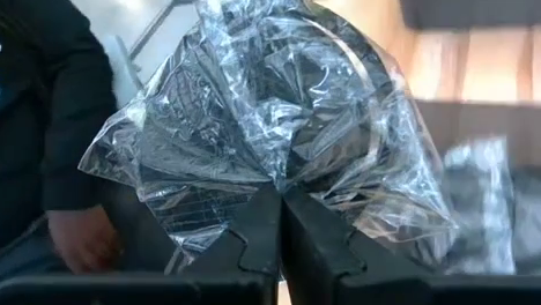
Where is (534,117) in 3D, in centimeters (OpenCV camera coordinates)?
(20.1, -2.7, 30.0)

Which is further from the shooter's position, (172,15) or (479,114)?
(172,15)

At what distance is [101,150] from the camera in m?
0.125

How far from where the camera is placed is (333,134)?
0.369 feet

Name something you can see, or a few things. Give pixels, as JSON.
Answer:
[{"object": "crinkled clear bag", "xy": [261, 108]}]

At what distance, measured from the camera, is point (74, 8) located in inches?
25.31

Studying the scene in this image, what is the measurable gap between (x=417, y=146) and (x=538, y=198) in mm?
200

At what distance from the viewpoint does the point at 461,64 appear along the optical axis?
0.352 m

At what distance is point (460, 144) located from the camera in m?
0.307

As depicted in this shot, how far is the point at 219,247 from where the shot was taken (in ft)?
0.222

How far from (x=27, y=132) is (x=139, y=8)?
8.925ft

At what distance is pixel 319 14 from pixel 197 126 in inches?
2.13

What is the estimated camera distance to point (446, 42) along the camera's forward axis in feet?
1.226

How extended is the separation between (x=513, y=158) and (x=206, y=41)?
26.5 centimetres

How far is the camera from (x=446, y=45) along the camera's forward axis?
0.371m

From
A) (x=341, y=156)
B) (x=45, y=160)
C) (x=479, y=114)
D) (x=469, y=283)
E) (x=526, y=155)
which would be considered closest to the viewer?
(x=469, y=283)

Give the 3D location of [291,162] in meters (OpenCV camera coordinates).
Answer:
(0.006, 0.003, 0.108)
